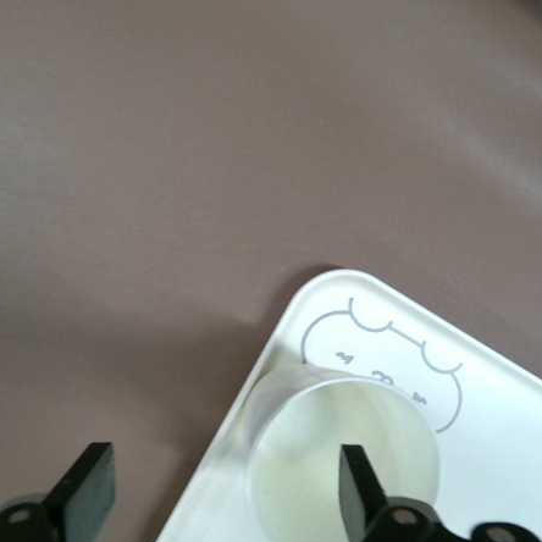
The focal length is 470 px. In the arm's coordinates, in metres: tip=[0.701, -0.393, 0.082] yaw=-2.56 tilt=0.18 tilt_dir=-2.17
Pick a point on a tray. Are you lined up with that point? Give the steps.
Tray: pixel (532, 460)
Going straight down, the gripper lands at: (208, 414)
Error right in the picture ≈ 0.187 m
Error up in the picture ≈ -0.038 m
Picture right, in the arm's axes = (cos(yaw), sin(yaw)) = (cos(-2.56), sin(-2.56)) = (-0.836, -0.549)
Picture up, in the arm's axes = (-sin(yaw), cos(yaw)) = (0.549, -0.836)
Move = error right × picture right + error up × picture up = 0.187 × (-0.836, -0.549) + (-0.038) × (0.549, -0.836) = (-0.177, -0.071) m
New position = tip + move = (0.701, -0.393) + (-0.177, -0.071) = (0.524, -0.464) m
Distance to move = √((-0.177)² + (-0.071)²) = 0.191 m
Lined up (within 0.02 m)? 0.191 ≥ 0.02, so no
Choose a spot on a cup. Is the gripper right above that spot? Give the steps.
Cup: pixel (307, 409)
Going straight down, the gripper lands at: (208, 414)
Error right in the picture ≈ 0.049 m
Error up in the picture ≈ 0.002 m
Picture right, in the arm's axes = (cos(yaw), sin(yaw)) = (cos(-2.56), sin(-2.56)) = (-0.836, -0.549)
Picture up, in the arm's axes = (-sin(yaw), cos(yaw)) = (0.549, -0.836)
Move = error right × picture right + error up × picture up = 0.049 × (-0.836, -0.549) + 0.002 × (0.549, -0.836) = (-0.040, -0.029) m
New position = tip + move = (0.701, -0.393) + (-0.040, -0.029) = (0.661, -0.422) m
Distance to move = √((-0.040)² + (-0.029)²) = 0.049 m
Lined up (within 0.02 m)? 0.049 ≥ 0.02, so no
